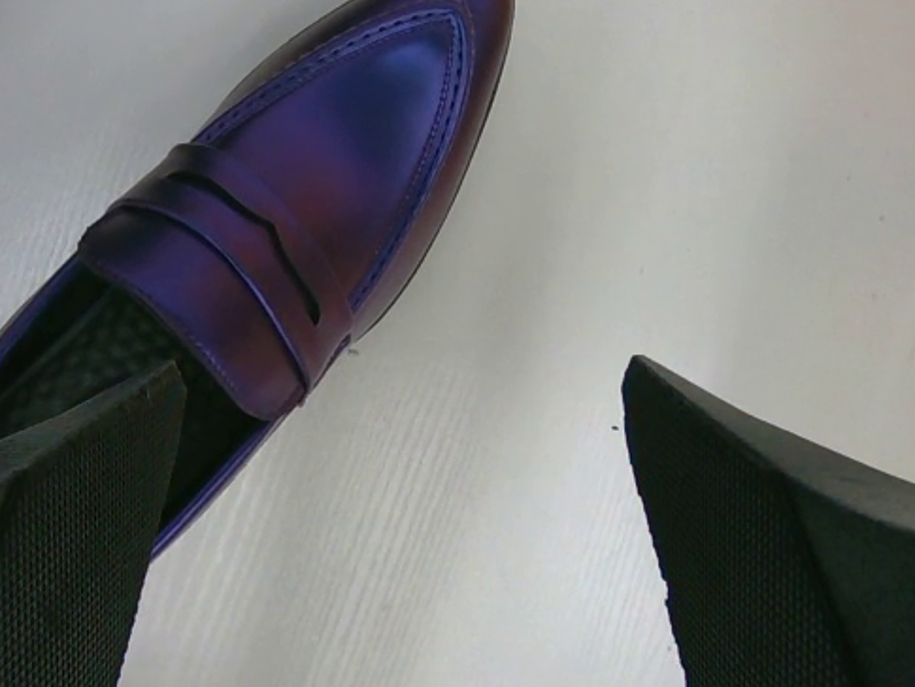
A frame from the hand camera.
Query: Does the shoe at [302, 187] lie on the left-hand or right-hand side of the gripper?
Result: That's left.
Query: Robot self-check: advance 220 millimetres in gripper direction; still short of the shoe at [302, 187]?
Result: No
